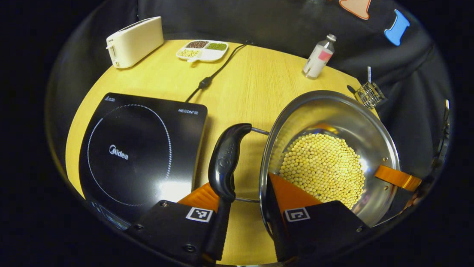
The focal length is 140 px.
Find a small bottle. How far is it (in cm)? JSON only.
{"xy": [319, 58], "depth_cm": 35.9}
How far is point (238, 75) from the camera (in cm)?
37.2
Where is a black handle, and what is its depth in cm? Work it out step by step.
Position in the image: (225, 154)
Endpoints: (211, 156), (237, 162)
Span in pixels = sqrt((237 - 211)^2 + (162 - 156)^2) = 27 px
Physical span ≈ 2.1 cm
Depth = focal length * physical span / span in pixels = 140 * 2.1 / 27 = 10.9 cm
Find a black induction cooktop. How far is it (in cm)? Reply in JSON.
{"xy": [140, 151], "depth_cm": 15.3}
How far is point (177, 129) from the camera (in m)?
0.19
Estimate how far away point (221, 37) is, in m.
0.52
